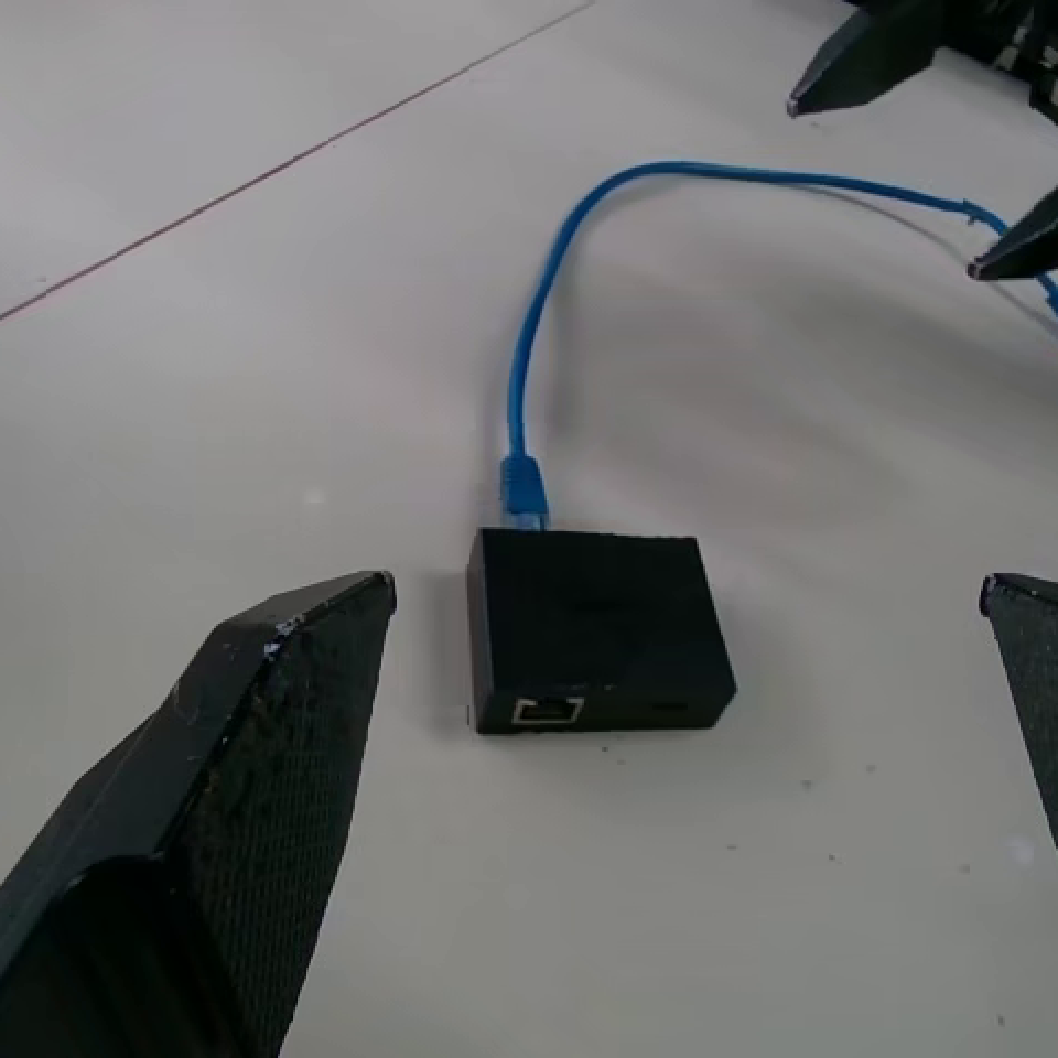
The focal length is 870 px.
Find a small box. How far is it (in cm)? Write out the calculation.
Pixel: (598, 638)
Edges: (473, 632), (718, 626)
Span in the image = √((718 - 473)² + (632 - 626)²) = 245 px
True span ≈ 5.5 cm
Depth = focal length × true span / span in the image = 870 × 5.5 / 245 = 19.5 cm
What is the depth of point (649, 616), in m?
0.196
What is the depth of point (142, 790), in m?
0.060
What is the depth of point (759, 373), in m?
0.294
